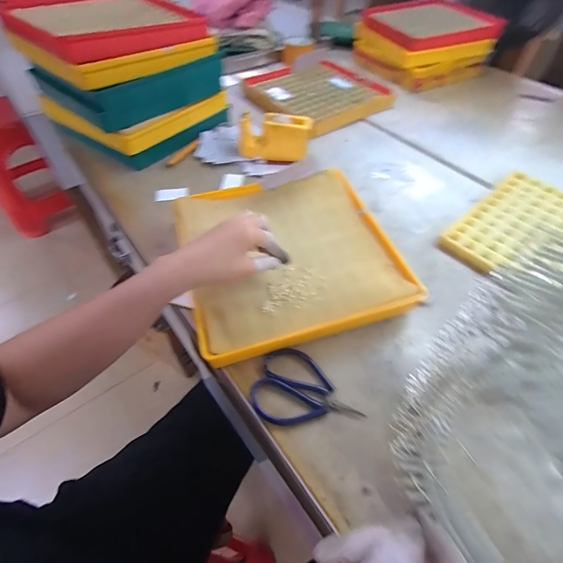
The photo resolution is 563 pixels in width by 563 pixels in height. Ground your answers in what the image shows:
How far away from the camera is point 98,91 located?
506mm

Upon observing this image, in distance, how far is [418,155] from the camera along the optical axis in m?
0.701

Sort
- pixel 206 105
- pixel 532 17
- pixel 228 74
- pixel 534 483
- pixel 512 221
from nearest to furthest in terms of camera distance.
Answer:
pixel 534 483
pixel 512 221
pixel 206 105
pixel 228 74
pixel 532 17

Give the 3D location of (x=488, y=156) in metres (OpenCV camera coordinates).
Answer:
(0.462, -0.278, 0.723)

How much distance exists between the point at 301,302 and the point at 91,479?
393 millimetres

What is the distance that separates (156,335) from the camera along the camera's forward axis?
0.965 m

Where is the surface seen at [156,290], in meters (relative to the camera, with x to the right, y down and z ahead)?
(-0.125, 0.009, 0.328)

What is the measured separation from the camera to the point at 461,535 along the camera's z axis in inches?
10.36

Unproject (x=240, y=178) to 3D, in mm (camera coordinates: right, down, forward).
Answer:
(-76, -190, 601)

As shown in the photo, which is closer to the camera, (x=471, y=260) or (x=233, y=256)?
(x=233, y=256)

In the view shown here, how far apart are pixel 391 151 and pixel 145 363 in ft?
2.859

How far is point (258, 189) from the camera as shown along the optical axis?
52.0 cm

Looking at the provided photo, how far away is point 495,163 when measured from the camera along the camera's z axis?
0.713m

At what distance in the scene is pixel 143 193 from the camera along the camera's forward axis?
579 millimetres

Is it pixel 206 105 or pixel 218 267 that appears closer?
pixel 218 267

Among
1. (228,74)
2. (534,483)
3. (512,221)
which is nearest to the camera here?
(534,483)

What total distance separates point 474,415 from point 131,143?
0.632 meters

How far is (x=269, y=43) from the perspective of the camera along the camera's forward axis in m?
0.942

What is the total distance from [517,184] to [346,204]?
0.347 m

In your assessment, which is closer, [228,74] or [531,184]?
[531,184]

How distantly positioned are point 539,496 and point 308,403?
0.225 m

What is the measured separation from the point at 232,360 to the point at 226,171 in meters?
0.386

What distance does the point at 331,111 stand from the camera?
2.453ft
